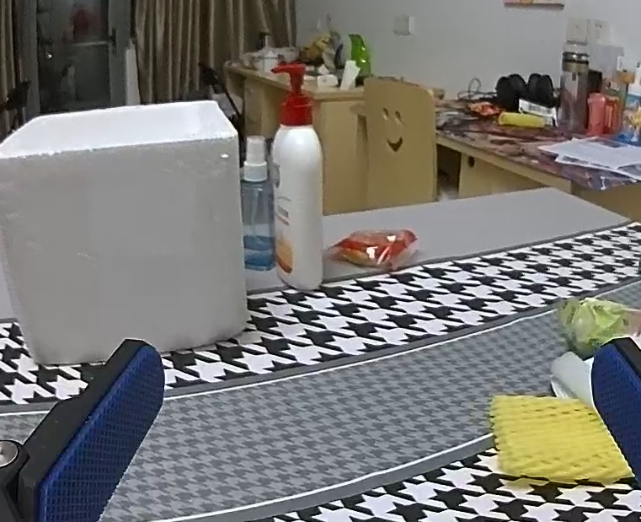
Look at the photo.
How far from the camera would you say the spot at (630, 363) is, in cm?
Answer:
9.1 centimeters
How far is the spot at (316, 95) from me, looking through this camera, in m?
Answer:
1.901 meters
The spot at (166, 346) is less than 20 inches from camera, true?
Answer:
yes
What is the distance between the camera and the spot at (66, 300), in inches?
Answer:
13.3 inches
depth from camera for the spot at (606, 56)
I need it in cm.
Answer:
121.4 centimeters
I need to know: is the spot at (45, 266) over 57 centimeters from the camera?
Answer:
no
